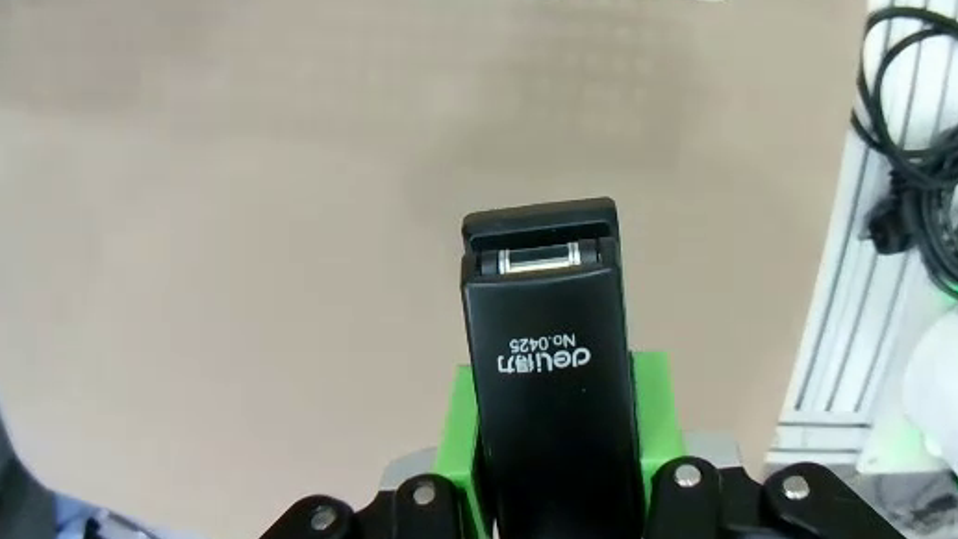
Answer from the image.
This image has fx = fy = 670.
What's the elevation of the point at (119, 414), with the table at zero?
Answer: ~0.0 cm
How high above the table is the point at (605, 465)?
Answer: ~24.1 cm
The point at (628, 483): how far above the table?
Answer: ~24.1 cm
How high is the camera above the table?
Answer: ~33.3 cm
